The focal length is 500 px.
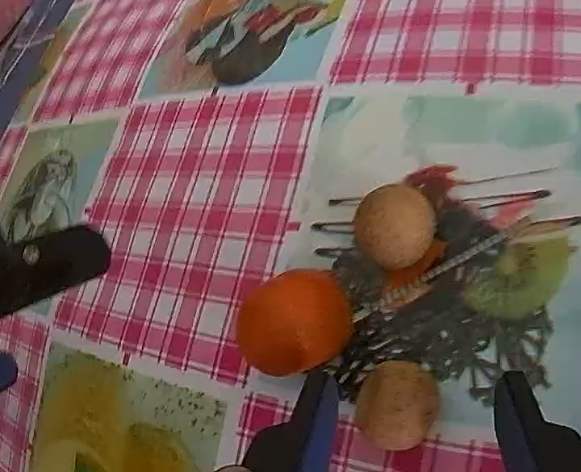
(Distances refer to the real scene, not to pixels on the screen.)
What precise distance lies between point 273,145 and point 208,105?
0.168 ft

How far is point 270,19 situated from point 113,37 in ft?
0.452

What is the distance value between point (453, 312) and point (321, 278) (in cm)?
4.3

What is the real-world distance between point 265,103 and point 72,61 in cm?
20.5

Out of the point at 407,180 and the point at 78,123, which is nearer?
the point at 407,180

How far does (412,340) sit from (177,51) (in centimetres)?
20.7

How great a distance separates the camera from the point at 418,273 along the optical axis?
0.511ft

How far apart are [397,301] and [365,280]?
14mm

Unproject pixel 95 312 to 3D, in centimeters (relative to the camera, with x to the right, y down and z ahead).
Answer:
(-9.2, 3.4, 21.6)

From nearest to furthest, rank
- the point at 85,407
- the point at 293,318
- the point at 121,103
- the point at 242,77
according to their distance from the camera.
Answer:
the point at 293,318
the point at 85,407
the point at 242,77
the point at 121,103

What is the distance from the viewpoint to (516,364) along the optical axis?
0.428 feet

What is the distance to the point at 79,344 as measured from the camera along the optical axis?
0.214 metres

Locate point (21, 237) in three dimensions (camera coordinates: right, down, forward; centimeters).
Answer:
(-16.8, -0.1, 27.4)

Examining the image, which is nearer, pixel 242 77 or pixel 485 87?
pixel 485 87

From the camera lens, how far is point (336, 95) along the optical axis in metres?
0.197

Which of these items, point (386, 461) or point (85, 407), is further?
point (85, 407)

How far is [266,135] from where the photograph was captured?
0.678ft

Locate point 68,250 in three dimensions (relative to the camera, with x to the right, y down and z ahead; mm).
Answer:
(-67, 3, 137)

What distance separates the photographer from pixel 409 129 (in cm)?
17.6

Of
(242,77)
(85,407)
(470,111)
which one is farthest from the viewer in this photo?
(242,77)

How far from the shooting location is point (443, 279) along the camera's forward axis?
15.1 cm

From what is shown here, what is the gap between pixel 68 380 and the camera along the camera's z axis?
0.210 m

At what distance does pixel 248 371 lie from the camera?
0.170 m
